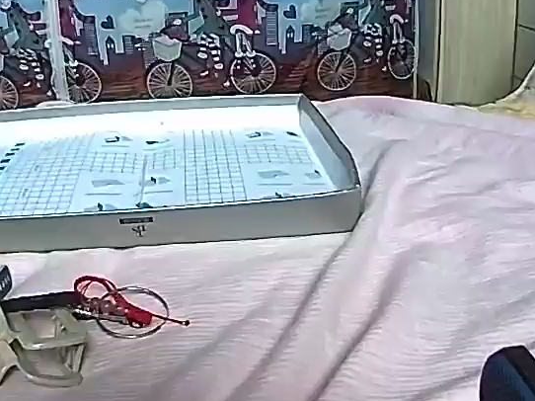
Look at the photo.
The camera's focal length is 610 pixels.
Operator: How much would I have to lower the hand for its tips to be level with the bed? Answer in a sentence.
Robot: I'd estimate 12.0 cm.
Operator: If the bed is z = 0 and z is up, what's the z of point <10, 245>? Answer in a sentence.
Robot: Its height is 0.0 cm.
